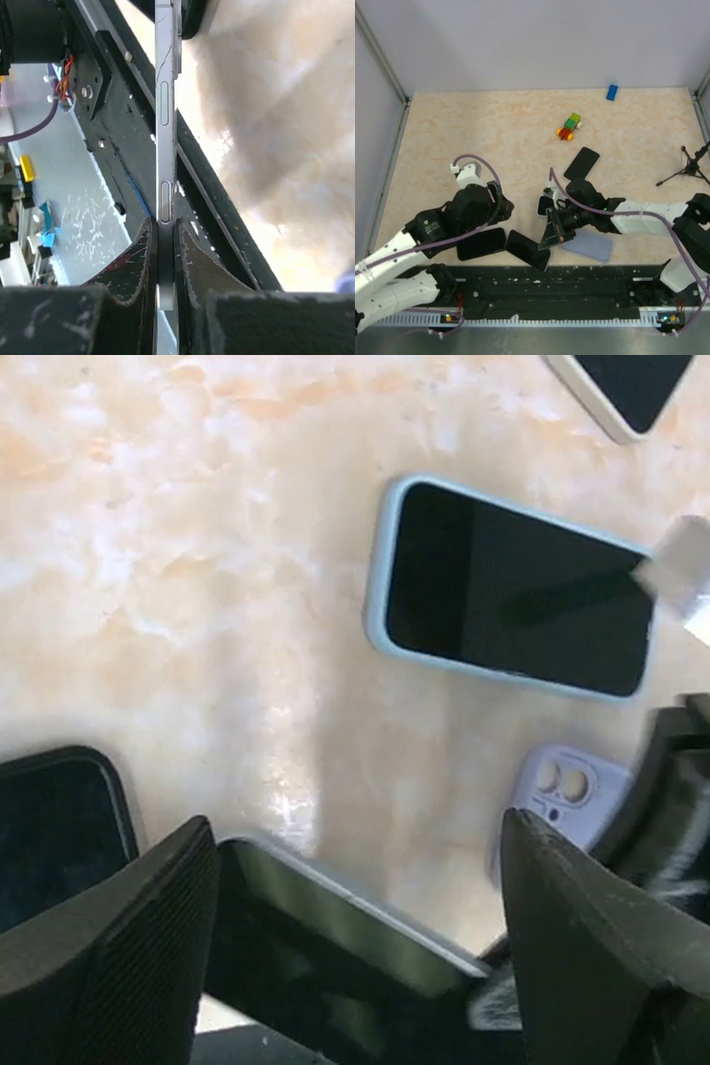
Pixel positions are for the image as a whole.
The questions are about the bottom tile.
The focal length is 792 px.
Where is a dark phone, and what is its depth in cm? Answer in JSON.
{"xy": [342, 974], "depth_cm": 26.9}
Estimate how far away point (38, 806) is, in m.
0.266
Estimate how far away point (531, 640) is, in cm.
35.1
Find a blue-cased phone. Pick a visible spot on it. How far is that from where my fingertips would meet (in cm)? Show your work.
Where the fingertips would meet: at (361, 829), depth ≈ 14.9 cm
Blue-cased phone: at (517, 587), depth ≈ 34.6 cm
Ahead = object depth - fingertip depth = 34.6 - 14.9 = 19.7 cm
Right of the fingertips ≈ 6.8 cm
Down from the fingertips ≈ -8.1 cm
Distance = √(ahead² + right² + down²) = √(19.7² + 6.8² + (-8.1)²) = 22.4 cm
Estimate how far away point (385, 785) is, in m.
0.336
